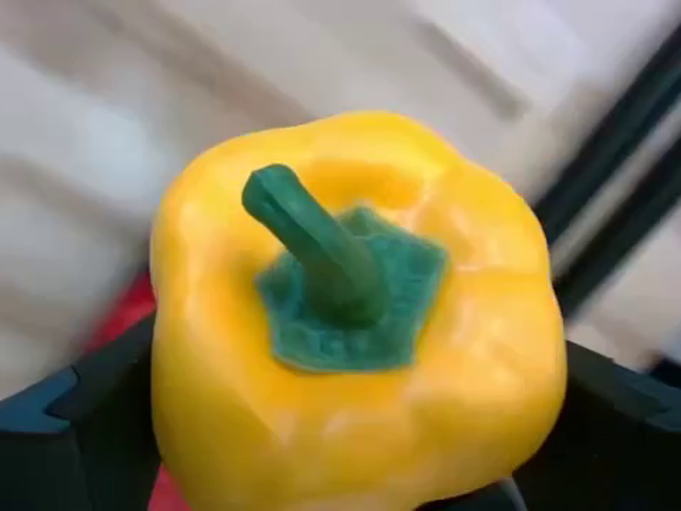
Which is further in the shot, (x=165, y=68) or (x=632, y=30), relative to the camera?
(x=632, y=30)

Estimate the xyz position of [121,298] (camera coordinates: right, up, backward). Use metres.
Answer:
(-0.128, -0.025, -0.259)

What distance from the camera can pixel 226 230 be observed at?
7.4 centimetres

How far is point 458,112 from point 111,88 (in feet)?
0.614

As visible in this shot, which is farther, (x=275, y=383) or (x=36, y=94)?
(x=36, y=94)

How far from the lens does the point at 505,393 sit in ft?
0.214

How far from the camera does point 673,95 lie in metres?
0.286

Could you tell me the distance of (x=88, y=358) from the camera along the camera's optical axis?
2.91 inches

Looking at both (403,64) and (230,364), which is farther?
(403,64)

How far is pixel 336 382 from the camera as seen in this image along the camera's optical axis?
65 millimetres

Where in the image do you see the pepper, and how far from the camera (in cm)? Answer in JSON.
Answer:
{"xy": [361, 312], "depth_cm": 6.6}

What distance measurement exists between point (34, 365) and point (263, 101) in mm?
208

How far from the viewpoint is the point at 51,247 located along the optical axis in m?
0.237

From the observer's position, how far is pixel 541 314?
0.236 ft

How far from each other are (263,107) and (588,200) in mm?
210

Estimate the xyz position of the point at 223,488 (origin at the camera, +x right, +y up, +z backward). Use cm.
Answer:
(-1.7, -3.3, -6.4)

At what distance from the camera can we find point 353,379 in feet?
0.212
